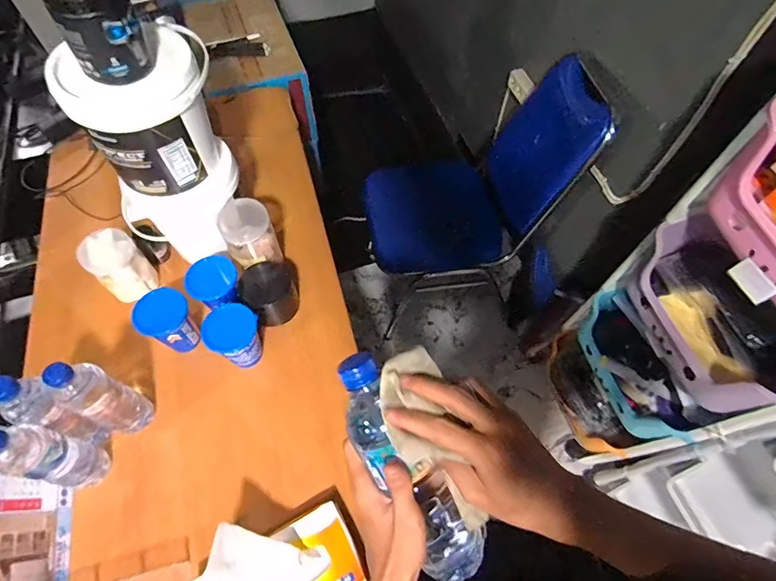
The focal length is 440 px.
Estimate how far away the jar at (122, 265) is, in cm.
86.2
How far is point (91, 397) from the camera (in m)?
0.657
